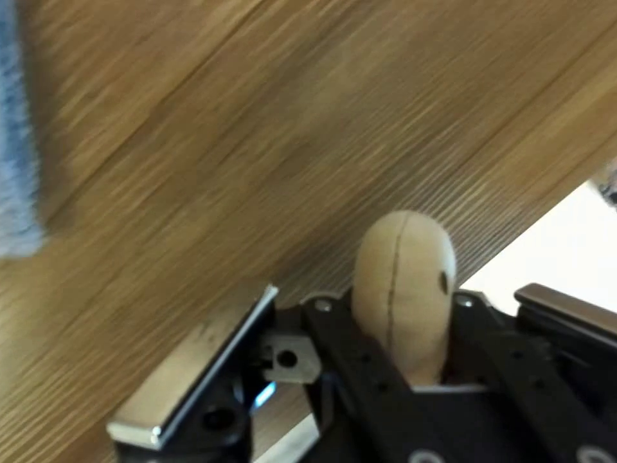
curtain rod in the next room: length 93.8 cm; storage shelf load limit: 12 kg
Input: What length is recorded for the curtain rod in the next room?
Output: The curtain rod in the next room is recorded as 93.8 cm long.
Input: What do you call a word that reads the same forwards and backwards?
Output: A palindrome
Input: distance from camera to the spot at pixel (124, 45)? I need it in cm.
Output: 14.1 cm
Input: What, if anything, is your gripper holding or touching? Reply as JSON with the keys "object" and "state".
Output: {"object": "rounded tan object with a dark line along it", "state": "between or very near the jaws; firm grip not certain"}
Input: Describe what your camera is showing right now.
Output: A black gripper with a rounded tan object by its jaws is above a brown wood-grain surface, with blue fabric at the left edge and something bright white on the right.
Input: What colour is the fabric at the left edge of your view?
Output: Light blue
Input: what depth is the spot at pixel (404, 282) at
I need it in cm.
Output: 12.6 cm
